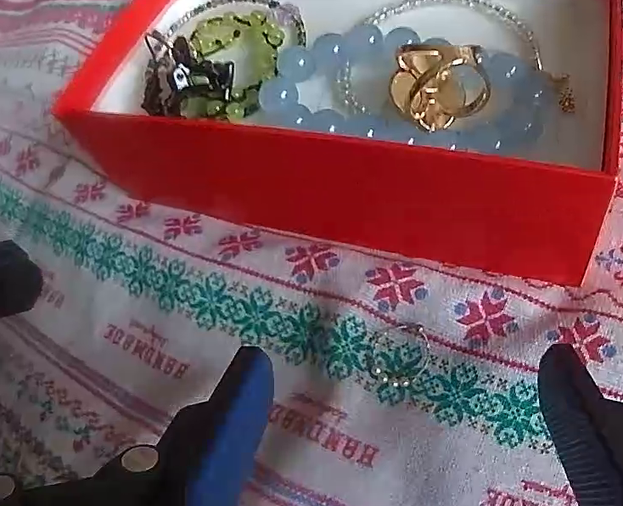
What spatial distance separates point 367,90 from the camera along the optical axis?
5.76 inches

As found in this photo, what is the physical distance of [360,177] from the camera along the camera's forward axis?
13.0 centimetres

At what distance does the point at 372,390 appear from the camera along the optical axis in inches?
5.58

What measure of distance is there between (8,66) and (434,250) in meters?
0.288

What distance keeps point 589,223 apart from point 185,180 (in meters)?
0.125

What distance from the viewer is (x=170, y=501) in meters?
0.074

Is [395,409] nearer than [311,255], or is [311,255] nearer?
[395,409]

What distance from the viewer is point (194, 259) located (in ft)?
0.594

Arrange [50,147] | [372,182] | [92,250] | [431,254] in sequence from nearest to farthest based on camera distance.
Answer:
[372,182] → [431,254] → [92,250] → [50,147]

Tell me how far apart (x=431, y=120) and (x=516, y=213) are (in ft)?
0.119

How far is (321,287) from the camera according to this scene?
0.526 ft

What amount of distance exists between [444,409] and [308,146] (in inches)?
3.06

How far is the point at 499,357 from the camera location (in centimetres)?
13.4

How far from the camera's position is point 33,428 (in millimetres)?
166

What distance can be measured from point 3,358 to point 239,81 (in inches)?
5.73

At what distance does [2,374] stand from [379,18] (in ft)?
0.649

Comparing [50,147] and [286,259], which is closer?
[286,259]

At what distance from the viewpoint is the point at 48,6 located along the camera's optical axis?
312 mm

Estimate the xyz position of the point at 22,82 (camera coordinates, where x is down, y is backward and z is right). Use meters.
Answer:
(-0.093, -0.261, -0.173)

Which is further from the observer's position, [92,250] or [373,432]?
[92,250]

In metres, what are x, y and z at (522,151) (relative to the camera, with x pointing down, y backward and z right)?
(-0.025, -0.121, 0.052)

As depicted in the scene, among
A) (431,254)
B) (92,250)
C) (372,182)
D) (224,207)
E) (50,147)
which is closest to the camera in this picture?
(372,182)

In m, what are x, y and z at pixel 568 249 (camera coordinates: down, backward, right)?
(0.000, -0.122, 0.065)
